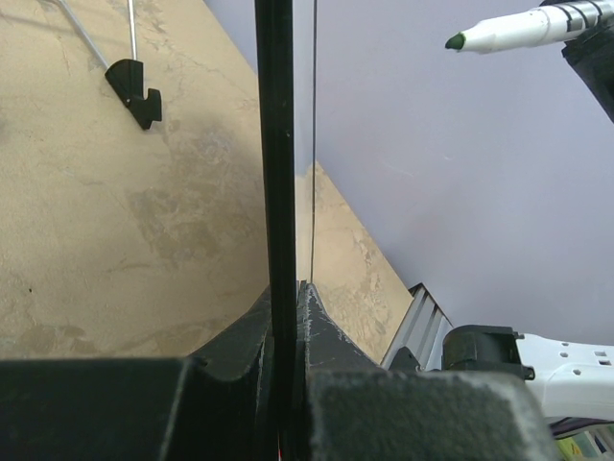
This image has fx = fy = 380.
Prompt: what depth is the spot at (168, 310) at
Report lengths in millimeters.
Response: About 295 mm from the camera.

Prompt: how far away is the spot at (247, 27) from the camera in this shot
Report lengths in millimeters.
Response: Roughly 696 mm from the viewpoint.

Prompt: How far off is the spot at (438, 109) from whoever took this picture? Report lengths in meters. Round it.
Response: The spot at (438, 109) sits about 0.59 m away.

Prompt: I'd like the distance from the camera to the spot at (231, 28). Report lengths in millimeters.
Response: It's roughly 706 mm from the lens.

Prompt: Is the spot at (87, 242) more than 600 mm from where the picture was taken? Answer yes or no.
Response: No.

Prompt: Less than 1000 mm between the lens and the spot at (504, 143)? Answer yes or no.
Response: Yes.

